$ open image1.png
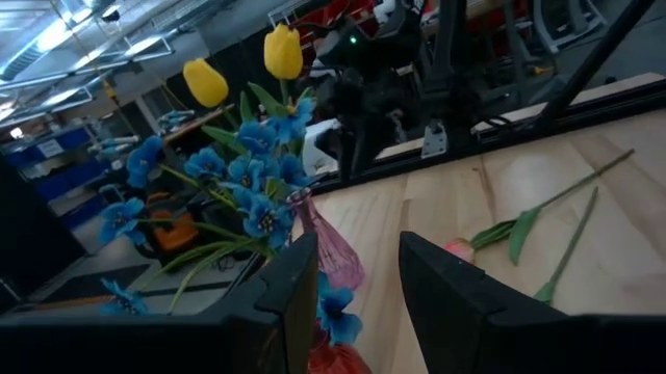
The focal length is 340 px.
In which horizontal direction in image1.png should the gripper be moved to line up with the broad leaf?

Right

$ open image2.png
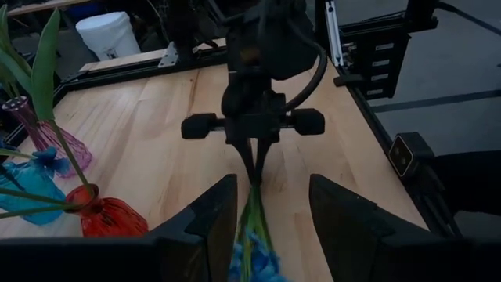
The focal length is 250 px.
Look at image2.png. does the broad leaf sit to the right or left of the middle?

Left

